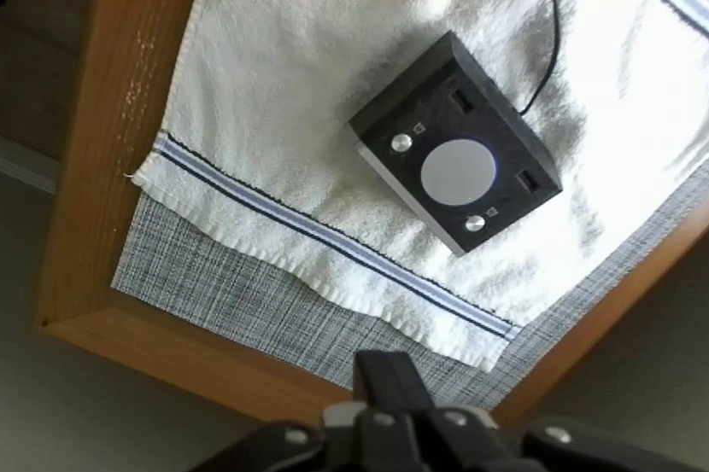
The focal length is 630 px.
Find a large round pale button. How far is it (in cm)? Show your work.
Pixel: (459, 171)
Edges: (420, 172), (496, 172)
Apparent size = 496 − 420 = 76 px
True size ≈ 4.0 cm
Distance from the camera = focal length × true size ÷ apparent size = 630 × 4.0 ÷ 76 = 33.2 cm
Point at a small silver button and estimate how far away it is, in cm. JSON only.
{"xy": [401, 142], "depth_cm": 33.8}
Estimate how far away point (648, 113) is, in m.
0.370
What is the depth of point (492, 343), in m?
0.492
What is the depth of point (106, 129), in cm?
43.5
